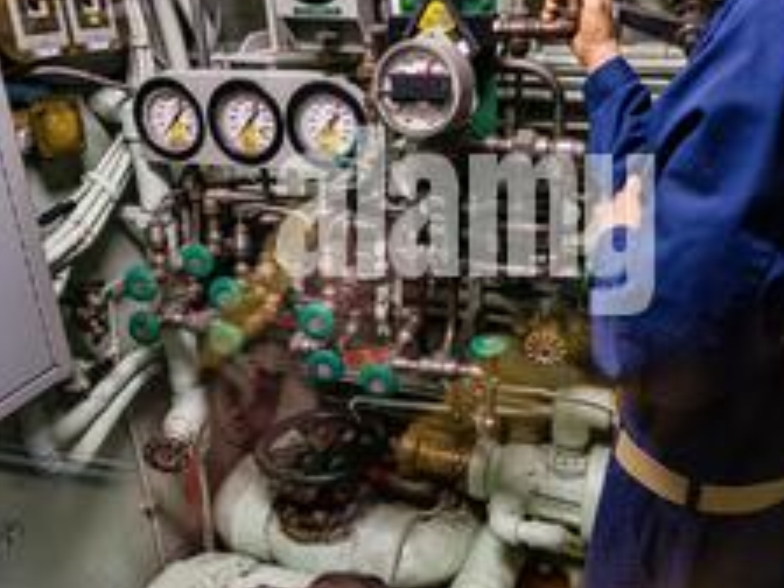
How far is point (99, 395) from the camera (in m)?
1.522
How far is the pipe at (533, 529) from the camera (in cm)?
141.1
